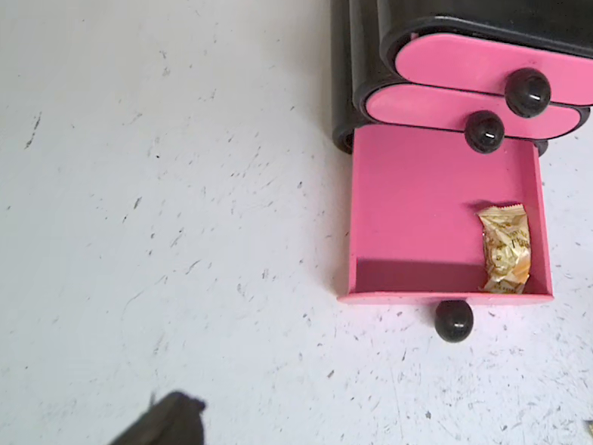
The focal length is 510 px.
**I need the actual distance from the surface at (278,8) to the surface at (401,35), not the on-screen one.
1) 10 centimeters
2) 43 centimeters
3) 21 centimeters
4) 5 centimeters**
3

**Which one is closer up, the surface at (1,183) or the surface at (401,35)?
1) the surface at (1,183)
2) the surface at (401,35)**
2

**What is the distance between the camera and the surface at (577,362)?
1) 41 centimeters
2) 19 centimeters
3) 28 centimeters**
1

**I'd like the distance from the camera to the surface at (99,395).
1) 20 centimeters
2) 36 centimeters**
2

